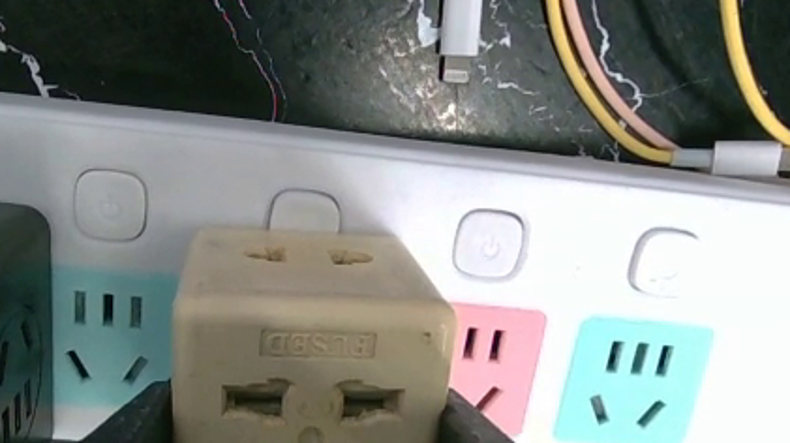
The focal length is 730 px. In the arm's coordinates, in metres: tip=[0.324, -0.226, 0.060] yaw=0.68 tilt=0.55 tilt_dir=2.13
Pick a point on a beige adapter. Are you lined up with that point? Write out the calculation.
Beige adapter: pixel (312, 340)
Spot straight below the gripper: (312, 400)
Error right in the picture ≈ -0.001 m
Error up in the picture ≈ 0.023 m
Picture right, in the arm's axes = (cos(yaw), sin(yaw)) = (cos(0.68), sin(0.68)) = (0.778, 0.629)
Picture up, in the arm's axes = (-sin(yaw), cos(yaw)) = (-0.629, 0.778)
Move = error right · picture right + error up · picture up = -0.001 · (0.778, 0.629) + 0.023 · (-0.629, 0.778) = (-0.015, 0.017) m
Goal = tip + move = (0.324, -0.226) + (-0.015, 0.017) = (0.309, -0.209) m
Length of the move = √((-0.015)² + 0.017²) = 0.023 m
Lined up (within 0.02 m)? 0.023 ≥ 0.02, so no
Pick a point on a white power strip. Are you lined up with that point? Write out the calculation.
White power strip: pixel (676, 327)
Spot straight below the gripper: (312, 400)
Error right in the picture ≈ 0.088 m
Error up in the picture ≈ 0.007 m
Picture right, in the arm's axes = (cos(yaw), sin(yaw)) = (cos(0.68), sin(0.68)) = (0.778, 0.629)
Picture up, in the arm's axes = (-sin(yaw), cos(yaw)) = (-0.629, 0.778)
Move = error right · picture right + error up · picture up = 0.088 · (0.778, 0.629) + 0.007 · (-0.629, 0.778) = (0.064, 0.061) m
Goal = tip + move = (0.324, -0.226) + (0.064, 0.061) = (0.388, -0.165) m
Length of the move = √(0.064² + 0.061²) = 0.088 m
Lined up (within 0.02 m)? 0.088 ≥ 0.02, so no
